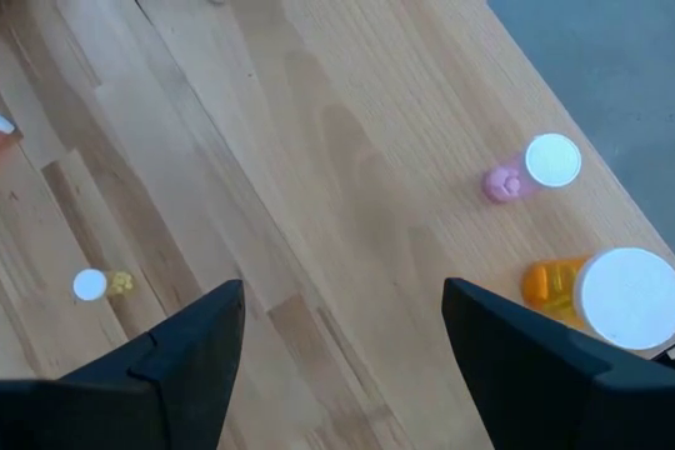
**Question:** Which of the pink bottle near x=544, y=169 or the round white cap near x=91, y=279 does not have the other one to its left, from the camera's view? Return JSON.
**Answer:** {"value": "the round white cap"}

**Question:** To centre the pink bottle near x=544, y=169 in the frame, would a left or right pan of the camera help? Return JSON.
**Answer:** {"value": "right"}

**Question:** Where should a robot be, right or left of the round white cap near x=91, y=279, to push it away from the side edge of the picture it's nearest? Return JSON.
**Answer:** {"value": "left"}

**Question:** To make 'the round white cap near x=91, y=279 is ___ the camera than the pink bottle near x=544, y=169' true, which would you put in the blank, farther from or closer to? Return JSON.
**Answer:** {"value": "farther from"}

